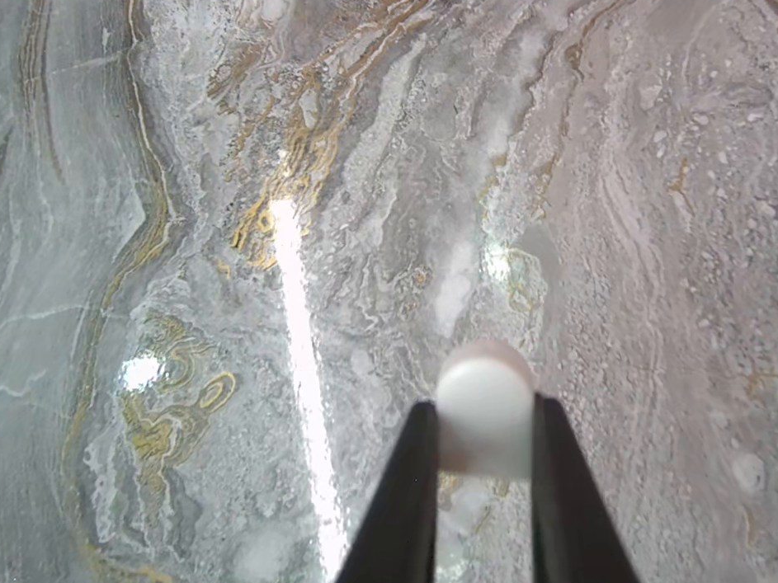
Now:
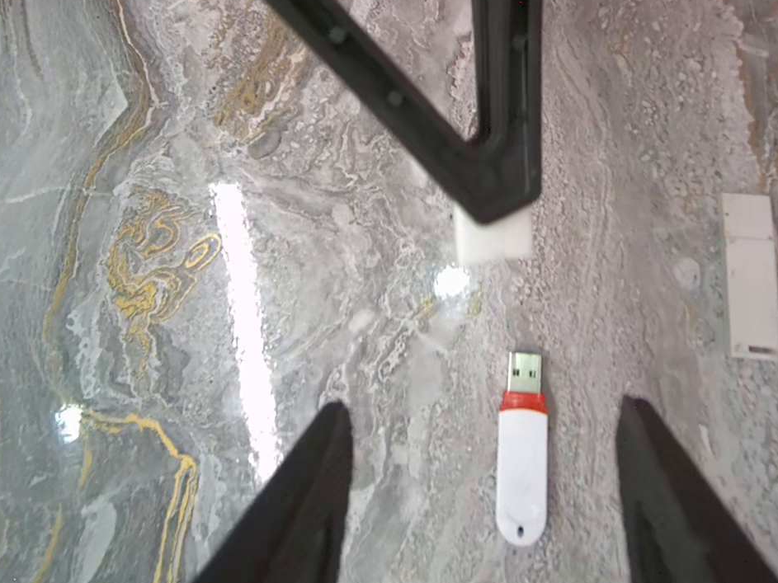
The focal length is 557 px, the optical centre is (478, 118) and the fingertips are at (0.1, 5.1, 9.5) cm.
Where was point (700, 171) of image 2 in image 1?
[770, 346]
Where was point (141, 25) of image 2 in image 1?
[160, 127]
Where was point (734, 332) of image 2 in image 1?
out of view
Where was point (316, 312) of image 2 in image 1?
[331, 473]
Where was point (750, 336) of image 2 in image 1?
out of view
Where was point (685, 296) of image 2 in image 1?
[745, 500]
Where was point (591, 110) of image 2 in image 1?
[642, 259]
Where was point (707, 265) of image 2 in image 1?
[773, 464]
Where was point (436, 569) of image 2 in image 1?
out of view
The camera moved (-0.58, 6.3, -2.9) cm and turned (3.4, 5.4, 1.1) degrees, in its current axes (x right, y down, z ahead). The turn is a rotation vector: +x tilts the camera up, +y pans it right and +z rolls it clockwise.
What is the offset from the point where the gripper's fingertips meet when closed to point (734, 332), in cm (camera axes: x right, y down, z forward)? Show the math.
In image 1: out of view, so can't triangulate
Depth ~ 20.0 cm
Right of the camera ~ 9.2 cm
Down from the camera ~ 7.2 cm
From the fingertips = (right, down, depth) - fingertips = (9.2, 7.2, 20.0) - (0.1, 5.1, 9.5) = (9.1, 2.1, 10.5) cm
Would closing now pinch that exact spot? no
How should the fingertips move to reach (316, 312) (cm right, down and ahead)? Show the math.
In image 1: (331, 473)
Lens distortion: small
With the camera's turn undone = (331, 473) rotated by (-3.4, -5.4, -1.1) degrees = (273, 537)
Disparity in y = 537 - 312 = 225 px
Pixels from centre = 537 - 118 = 419 px
Depth = (focal length * move down - pixels from centre * move ahead) / disparity = (557 * 6.3 - 419 * (-2.9)) / 225 = (3509.1 - (-1215.1)) / 225 = 4724.2 / 225 = 21.0 cm
Right of the camera ~ -6.1 cm
Down from the camera ~ 6.9 cm
From the fingertips = (right, down, depth) - fingertips = (-6.1, 6.9, 21.0) - (0.1, 5.1, 9.5) = (-6.2, 1.8, 11.5) cm
Would closing now pinch that exact spot? no
